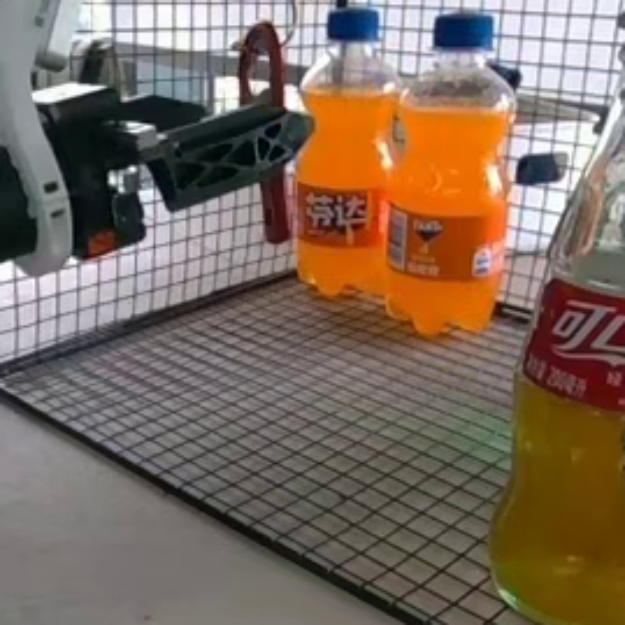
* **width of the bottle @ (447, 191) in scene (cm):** 5.4
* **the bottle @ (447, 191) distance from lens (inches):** 17.8
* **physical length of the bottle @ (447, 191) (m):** 0.157
